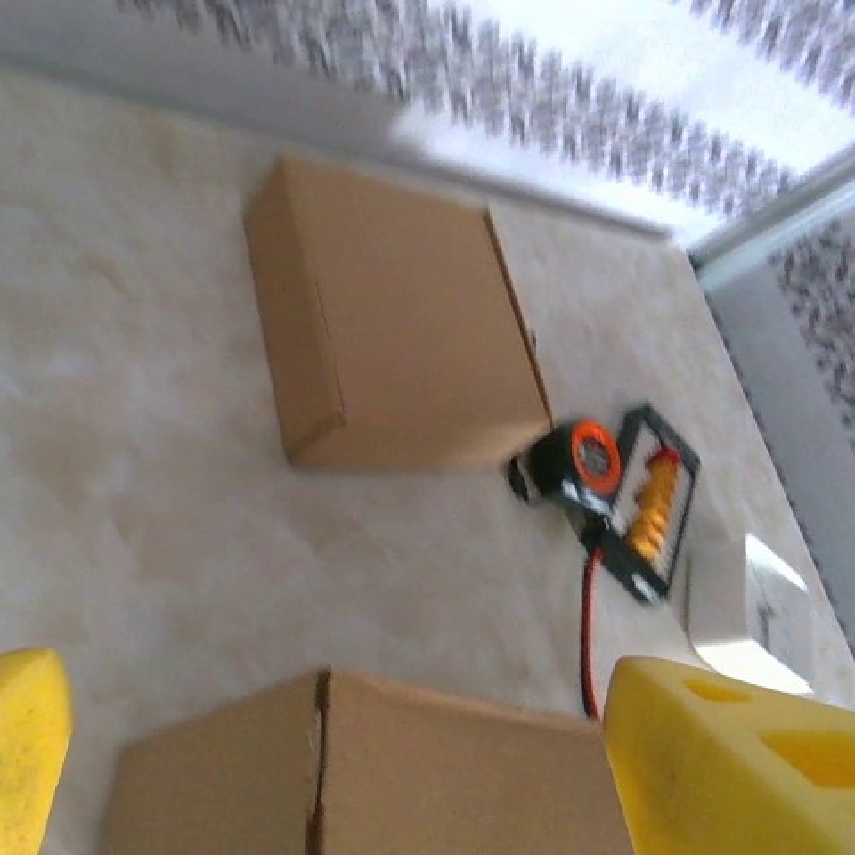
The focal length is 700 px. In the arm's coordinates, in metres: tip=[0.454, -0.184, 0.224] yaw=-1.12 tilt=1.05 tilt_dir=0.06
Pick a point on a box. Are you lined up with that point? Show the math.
Box: pixel (401, 357)
Going straight down, the gripper lands at: (11, 747)
Gap right in the picture ≈ 0.139 m
Gap up in the picture ≈ 0.185 m
Picture right, in the arm's axes = (cos(yaw), sin(yaw)) = (cos(-1.12), sin(-1.12)) = (0.436, -0.900)
Picture up, in the arm's axes = (-sin(yaw), cos(yaw)) = (0.900, 0.436)
Move = gap right × picture right + gap up × picture up = 0.139 × (0.436, -0.900) + 0.185 × (0.900, 0.436) = (0.227, -0.044) m
Target = tip + move = (0.454, -0.184) + (0.227, -0.044) = (0.681, -0.228) m
Distance to move = √(0.227² + (-0.044)²) = 0.231 m
Lined up (within 0.02 m)? 0.231 ≥ 0.02, so no
